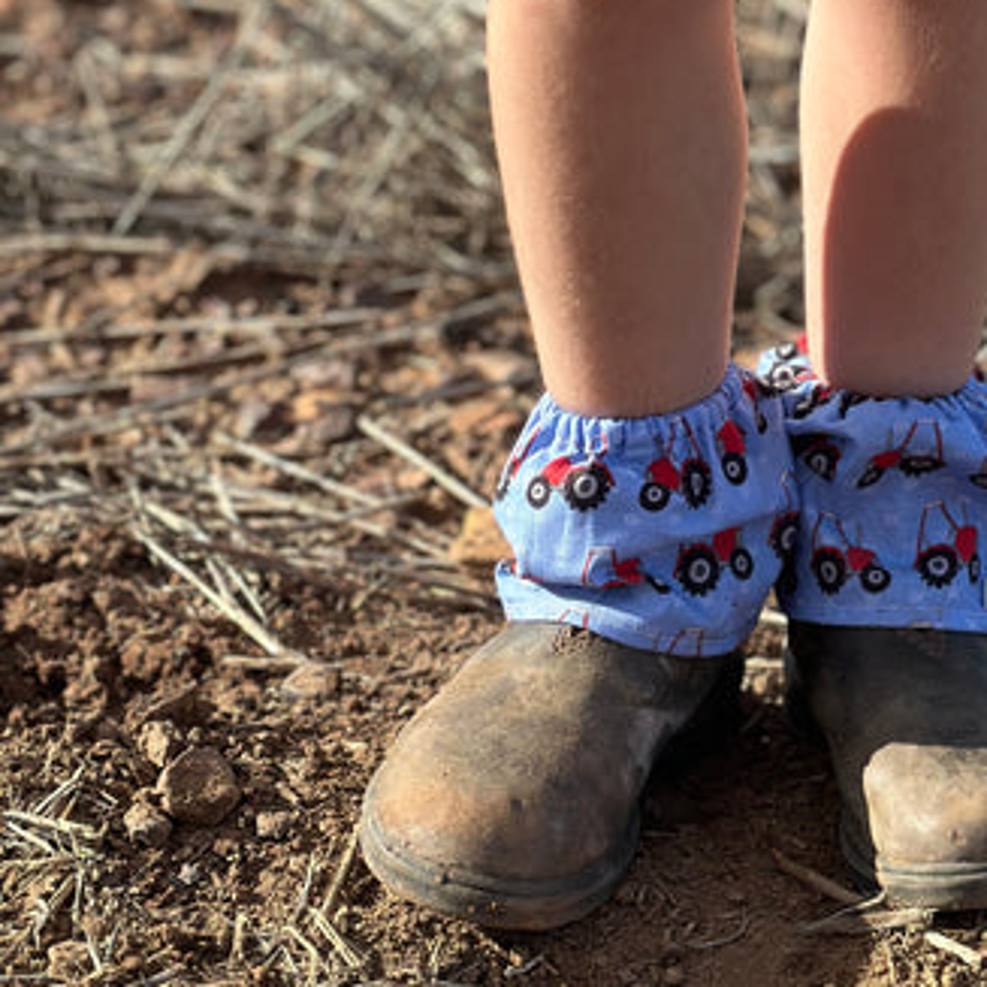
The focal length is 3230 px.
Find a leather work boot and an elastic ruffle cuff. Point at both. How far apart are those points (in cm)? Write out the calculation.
Leather work boot: pixel (535, 774), depth: about 83.5 cm
Elastic ruffle cuff: pixel (650, 520), depth: about 85.8 cm
Gap across the image: about 7.0 cm
Depth gap = 85.8 - 83.5 = 2.3 cm
Distance = sqrt(gap across the image^2 + depth gap^2) = sqrt(7.0^2 + 2.3^2) = 7.4 cm
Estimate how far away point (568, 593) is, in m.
0.872
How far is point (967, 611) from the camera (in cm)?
90.0
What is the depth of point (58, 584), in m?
0.966
